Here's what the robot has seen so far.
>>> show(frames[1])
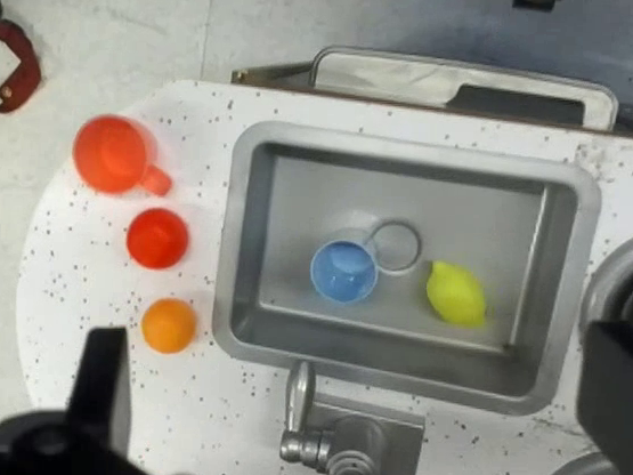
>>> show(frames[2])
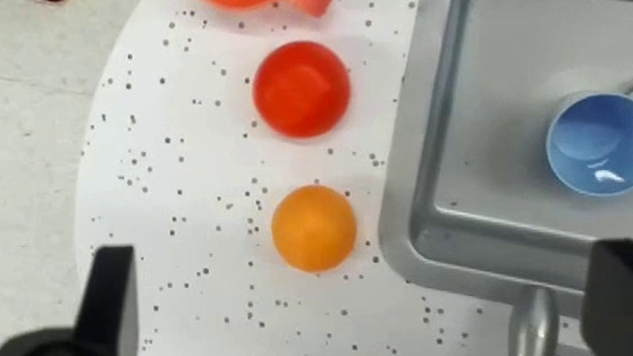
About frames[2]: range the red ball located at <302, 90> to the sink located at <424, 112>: 6 centimeters
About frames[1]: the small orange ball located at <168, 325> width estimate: 4 centimeters
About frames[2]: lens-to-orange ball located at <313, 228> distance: 39 centimeters
